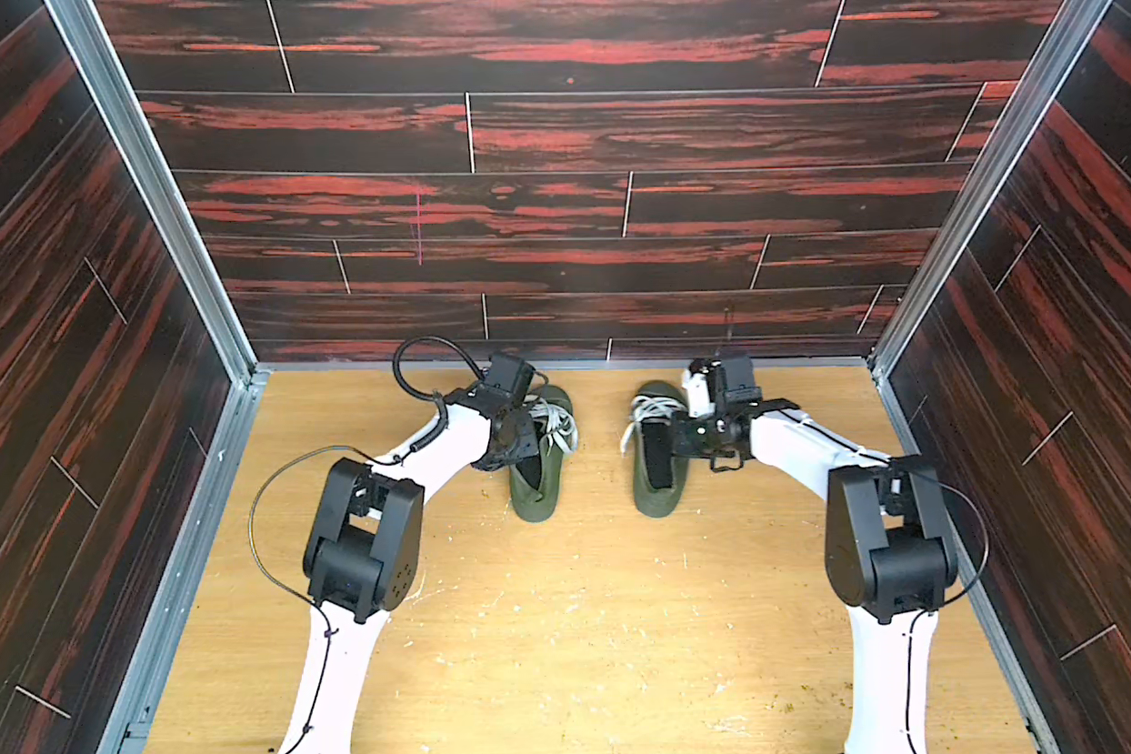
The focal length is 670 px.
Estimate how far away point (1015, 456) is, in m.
0.92
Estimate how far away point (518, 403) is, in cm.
86.6
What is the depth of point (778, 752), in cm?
81.7
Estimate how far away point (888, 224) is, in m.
1.02
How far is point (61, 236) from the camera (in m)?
0.79
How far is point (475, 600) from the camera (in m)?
0.94
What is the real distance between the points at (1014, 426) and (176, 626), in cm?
119.6
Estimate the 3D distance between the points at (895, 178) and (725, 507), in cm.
53.9
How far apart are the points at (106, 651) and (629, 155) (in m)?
0.97
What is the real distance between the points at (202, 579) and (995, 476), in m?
1.16
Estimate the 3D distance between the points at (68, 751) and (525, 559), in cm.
60.9
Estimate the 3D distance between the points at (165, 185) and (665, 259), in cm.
75.3
